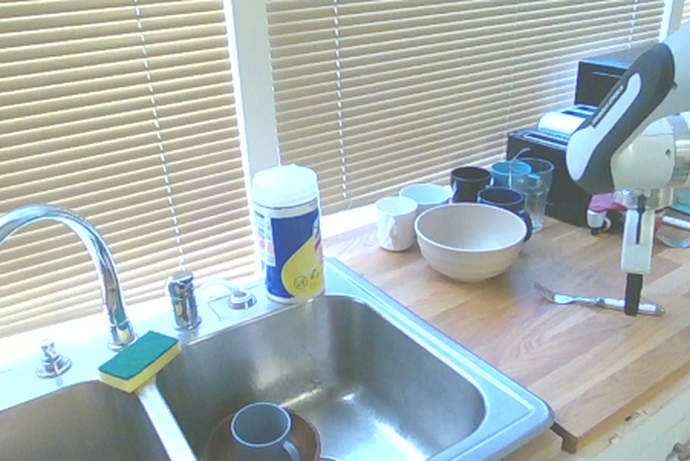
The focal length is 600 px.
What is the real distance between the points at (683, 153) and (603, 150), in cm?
10.4
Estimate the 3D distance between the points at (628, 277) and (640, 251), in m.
0.07
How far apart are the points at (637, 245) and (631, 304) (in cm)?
12.6
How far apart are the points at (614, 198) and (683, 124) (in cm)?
17.0
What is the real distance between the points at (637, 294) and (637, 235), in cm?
12.6
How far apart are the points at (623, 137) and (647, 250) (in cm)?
21.8
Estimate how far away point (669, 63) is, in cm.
58.9
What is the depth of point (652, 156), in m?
0.73
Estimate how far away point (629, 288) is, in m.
0.89
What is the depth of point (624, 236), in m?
0.82
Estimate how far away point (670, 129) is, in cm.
73.3
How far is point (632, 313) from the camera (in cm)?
90.5
